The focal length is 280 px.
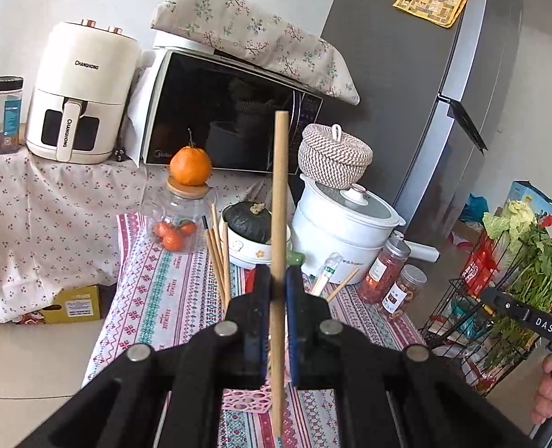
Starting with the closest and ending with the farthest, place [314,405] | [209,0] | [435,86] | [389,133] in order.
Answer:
[314,405]
[209,0]
[435,86]
[389,133]

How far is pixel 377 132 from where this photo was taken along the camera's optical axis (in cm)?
79.7

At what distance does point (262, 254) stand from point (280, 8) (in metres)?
0.86

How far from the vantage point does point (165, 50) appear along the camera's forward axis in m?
0.45

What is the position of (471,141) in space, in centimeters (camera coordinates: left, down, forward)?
(-73.3, -29.1, 83.2)

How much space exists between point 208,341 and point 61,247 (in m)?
0.67

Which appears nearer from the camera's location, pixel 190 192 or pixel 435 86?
pixel 190 192

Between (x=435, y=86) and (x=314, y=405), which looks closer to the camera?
(x=314, y=405)

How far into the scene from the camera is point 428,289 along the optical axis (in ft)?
4.54

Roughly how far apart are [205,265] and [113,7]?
0.74 metres

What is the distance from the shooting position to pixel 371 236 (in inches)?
21.24

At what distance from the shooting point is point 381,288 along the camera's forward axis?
56.3 cm

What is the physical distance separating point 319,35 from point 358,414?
46.49 inches

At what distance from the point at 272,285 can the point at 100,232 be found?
62.8 centimetres

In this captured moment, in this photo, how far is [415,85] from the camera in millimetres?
676

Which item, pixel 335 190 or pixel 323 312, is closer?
pixel 323 312

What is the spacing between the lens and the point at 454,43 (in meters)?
0.56

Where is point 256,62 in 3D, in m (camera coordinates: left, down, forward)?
(0.044, -0.350, 0.541)

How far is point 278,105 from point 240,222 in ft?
1.07

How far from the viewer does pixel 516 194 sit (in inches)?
37.34

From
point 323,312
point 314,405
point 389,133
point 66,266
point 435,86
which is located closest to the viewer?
point 323,312

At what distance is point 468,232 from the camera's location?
229.1 centimetres

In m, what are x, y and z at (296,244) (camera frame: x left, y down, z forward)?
(-0.045, 0.044, 0.612)
